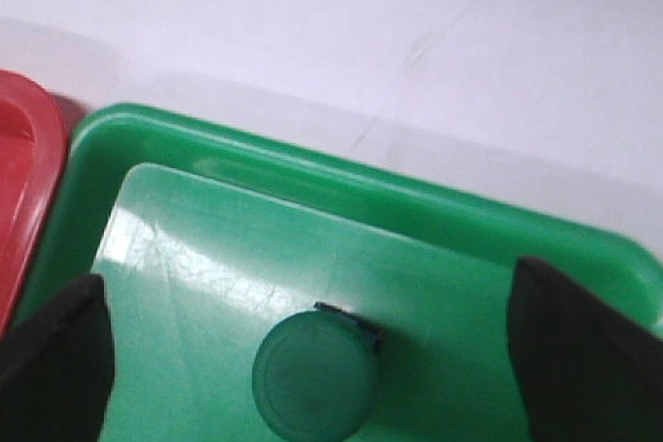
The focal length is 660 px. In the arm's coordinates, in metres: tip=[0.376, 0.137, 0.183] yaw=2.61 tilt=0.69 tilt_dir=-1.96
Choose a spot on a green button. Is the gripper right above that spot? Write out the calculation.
Green button: at (316, 362)
Where the gripper would land: (352, 331)
Gap right in the picture ≈ -0.011 m
Gap up in the picture ≈ -0.009 m
Picture right, in the arm's axes = (cos(yaw), sin(yaw)) = (cos(2.61), sin(2.61)) = (-0.862, 0.507)
Picture up, in the arm's axes = (-sin(yaw), cos(yaw)) = (-0.507, -0.862)
Move = gap right × picture right + gap up × picture up = -0.011 × (-0.862, 0.507) + (-0.009) × (-0.507, -0.862) = (0.014, 0.002) m
Goal = tip + move = (0.376, 0.137) + (0.014, 0.002) = (0.390, 0.139) m
Length of the move = √(0.014² + 0.002²) = 0.014 m
Lined up (within 0.02 m)? 0.014 < 0.02, so yes
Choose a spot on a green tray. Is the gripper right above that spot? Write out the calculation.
Green tray: at (216, 231)
Where the gripper would land: (352, 331)
Gap right in the picture ≈ -0.062 m
Gap up in the picture ≈ 0.045 m
Picture right, in the arm's axes = (cos(yaw), sin(yaw)) = (cos(2.61), sin(2.61)) = (-0.862, 0.507)
Picture up, in the arm's axes = (-sin(yaw), cos(yaw)) = (-0.507, -0.862)
Move = gap right × picture right + gap up × picture up = -0.062 × (-0.862, 0.507) + 0.045 × (-0.507, -0.862) = (0.031, -0.070) m
Goal = tip + move = (0.376, 0.137) + (0.031, -0.070) = (0.407, 0.067) m
Length of the move = √(0.031² + (-0.070)²) = 0.077 m
Lined up (within 0.02 m)? 0.077 ≥ 0.02, so no
